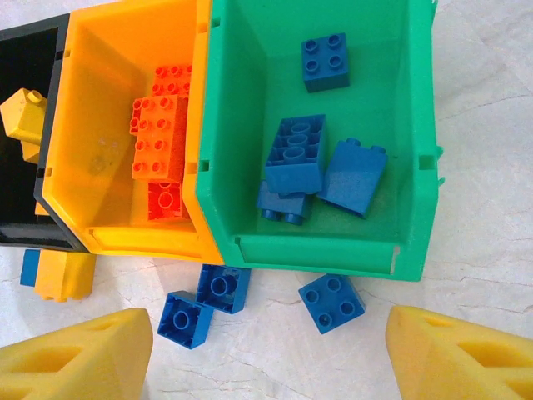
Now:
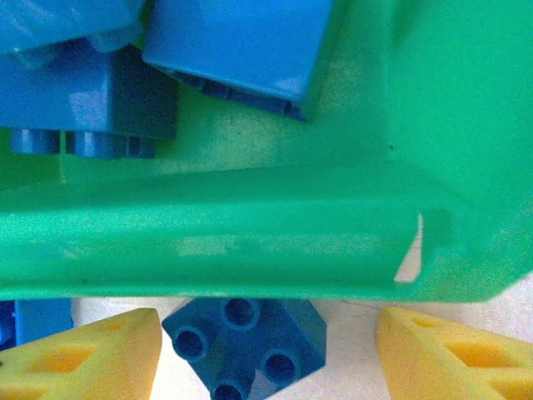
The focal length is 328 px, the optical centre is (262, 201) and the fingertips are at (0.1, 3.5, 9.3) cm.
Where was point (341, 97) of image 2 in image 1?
[378, 212]
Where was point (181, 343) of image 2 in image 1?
[308, 296]
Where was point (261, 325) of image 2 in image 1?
[341, 291]
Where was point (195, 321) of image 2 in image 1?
[315, 287]
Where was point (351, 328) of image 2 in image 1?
[377, 308]
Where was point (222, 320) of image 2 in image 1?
[326, 287]
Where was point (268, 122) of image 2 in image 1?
[348, 218]
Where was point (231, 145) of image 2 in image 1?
[333, 224]
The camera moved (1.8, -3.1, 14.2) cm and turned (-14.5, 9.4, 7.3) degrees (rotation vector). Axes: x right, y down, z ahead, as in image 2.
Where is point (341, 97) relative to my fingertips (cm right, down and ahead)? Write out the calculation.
In image 1: (378, 212)
Lens distortion: small
With the camera's turn undone = (378, 212) rotated by (14.5, -9.4, -7.3) degrees = (318, 118)
Shift in x = 318 - 341 = -23 px
Pixels from centre = 318 - 262 = 56 px
Depth = (focal length × move right - pixels from centre × move ahead) / shift = (328 × 1.8 - 56 × 14.2) / (-23) = (590.4 - 795.2) / (-23) = -204.8 / (-23) = 8.9 cm
Right of the camera = (x - centre x) × depth / focal length = (341 - 262) × 8.9 / 328 = 2.1 cm
Down from the camera = (y - centre y) × depth / focal length = (97 - 201) × 8.9 / 328 = -2.8 cm
Offset = (right, down, depth) - fingertips = (2.1, -2.8, 8.9) - (0.1, 3.5, 9.3) = (2.0, -6.3, -0.4) cm
Between the fingers? no
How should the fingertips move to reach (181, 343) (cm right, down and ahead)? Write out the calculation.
In image 1: (308, 296)
Lens distortion: small
With the camera's turn undone = (308, 296) rotated by (14.5, -9.4, -7.3) degrees = (259, 207)
Shift in y = 207 - 343 = -136 px
Pixels from centre = 207 - 201 = 6 px
Depth = (focal length × move down - pixels from centre × move ahead) / shift = (328 × (-3.1) - 6 × 14.2) / (-136) = (-1016.8 - 85.2) / (-136) = -1102 / (-136) = 8.1 cm
Right of the camera = (x - centre x) × depth / focal length = (181 - 262) × 8.1 / 328 = -2.0 cm
Down from the camera = (y - centre y) × depth / focal length = (343 - 201) × 8.1 / 328 = 3.5 cm
Offset = (right, down, depth) - fingertips = (-2.0, 3.5, 8.1) - (0.1, 3.5, 9.3) = (-2.1, 0.0, -1.2) cm
Between the fingers? maybe
